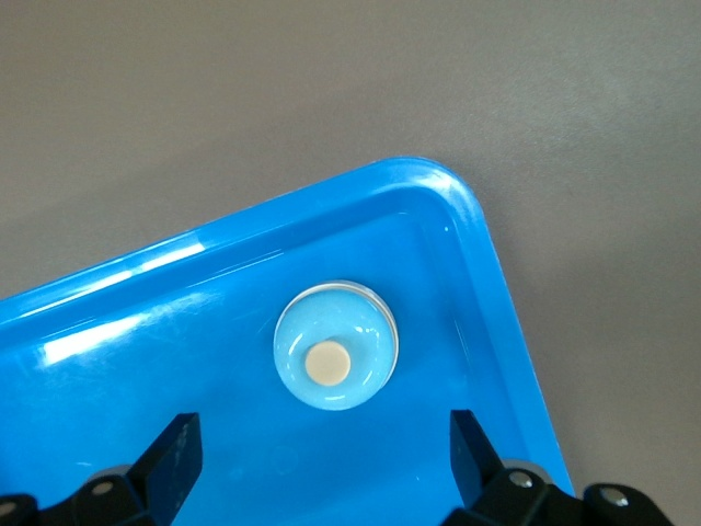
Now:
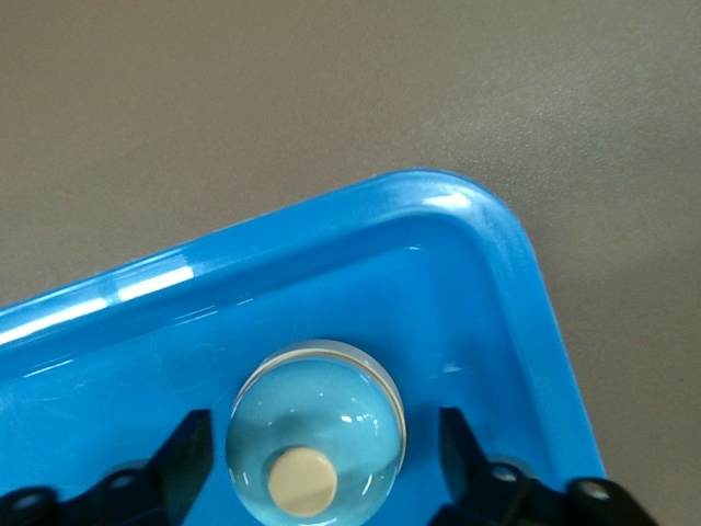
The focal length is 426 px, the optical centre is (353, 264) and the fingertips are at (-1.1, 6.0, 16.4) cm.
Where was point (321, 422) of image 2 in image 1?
[340, 328]
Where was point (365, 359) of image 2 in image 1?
[370, 293]
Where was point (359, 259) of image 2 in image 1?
[365, 223]
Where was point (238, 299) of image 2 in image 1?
[274, 253]
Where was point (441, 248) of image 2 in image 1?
[423, 214]
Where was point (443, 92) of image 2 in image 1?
[424, 100]
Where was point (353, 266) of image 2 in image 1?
[360, 229]
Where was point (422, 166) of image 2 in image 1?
[409, 154]
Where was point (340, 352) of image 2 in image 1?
[352, 286]
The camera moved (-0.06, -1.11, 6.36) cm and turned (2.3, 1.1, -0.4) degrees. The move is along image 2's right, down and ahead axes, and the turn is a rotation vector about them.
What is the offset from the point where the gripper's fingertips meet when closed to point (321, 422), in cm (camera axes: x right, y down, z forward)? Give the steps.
Match in image 1: (340, 328)
Lens distortion: small
Without the rotation = (340, 328) rotated by (-2.3, -1.1, 0.4) degrees = (331, 346)
Parallax in y = 346 - 422 = -76 px
Pixels from centre = 346 - 264 = 82 px
Depth = (focal length * move down - pixels from centre * move ahead) / parallax = (426 * (-1.11) - 82 * 6.36) / (-76) = (-472.86 - 521.52) / (-76) = -994.38 / (-76) = 13.1 cm
Right of the camera = (x - centre x) * depth / focal length = (321 - 353) * 13.1 / 426 = -1.0 cm
Down from the camera = (y - centre y) * depth / focal length = (422 - 264) * 13.1 / 426 = 4.9 cm
From the fingertips = (right, down, depth) - fingertips = (-1.0, 4.9, 13.1) - (-1.1, 6.0, 16.4) = (0.1, -1.1, -3.3) cm
Between the fingers? maybe
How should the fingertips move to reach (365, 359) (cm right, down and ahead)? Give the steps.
Match in image 1: (370, 293)
Lens distortion: small
Without the rotation = (370, 293) rotated by (-2.3, -1.1, 0.4) degrees = (362, 310)
Parallax in y = 310 - 359 = -49 px
Pixels from centre = 310 - 264 = 46 px
Depth = (focal length * move down - pixels from centre * move ahead) / parallax = (426 * (-1.11) - 46 * 6.36) / (-49) = (-472.86 - 292.56) / (-49) = -765.42 / (-49) = 15.6 cm
Right of the camera = (x - centre x) * depth / focal length = (365 - 353) * 15.6 / 426 = 0.4 cm
Down from the camera = (y - centre y) * depth / focal length = (359 - 264) * 15.6 / 426 = 3.5 cm
From the fingertips = (right, down, depth) - fingertips = (0.4, 3.5, 15.6) - (-1.1, 6.0, 16.4) = (1.5, -2.5, -0.8) cm
Between the fingers? no
